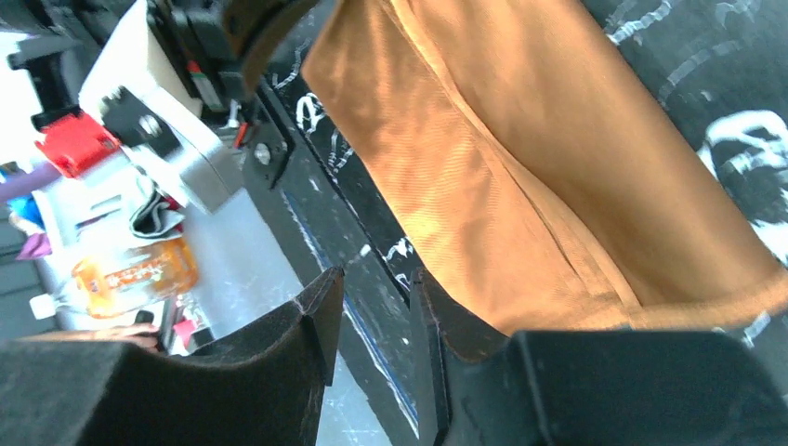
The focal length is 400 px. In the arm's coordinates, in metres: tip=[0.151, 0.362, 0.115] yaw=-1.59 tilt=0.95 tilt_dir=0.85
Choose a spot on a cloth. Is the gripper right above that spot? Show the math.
Cloth: at (575, 227)
Where the gripper would land: (510, 220)
Gap right in the picture ≈ 0.037 m
Gap up in the picture ≈ 0.007 m
Picture right, in the arm's axes = (cos(yaw), sin(yaw)) = (cos(-1.59), sin(-1.59)) = (-0.019, -1.000)
Picture up, in the arm's axes = (-sin(yaw), cos(yaw)) = (1.000, -0.019)
Move = gap right · picture right + gap up · picture up = 0.037 · (-0.019, -1.000) + 0.007 · (1.000, -0.019) = (0.006, -0.037) m
Target = tip + move = (0.151, 0.362) + (0.006, -0.037) = (0.157, 0.325) m
Length of the move = √(0.006² + (-0.037)²) = 0.037 m
Lined up (within 0.02 m)? 0.037 ≥ 0.02, so no
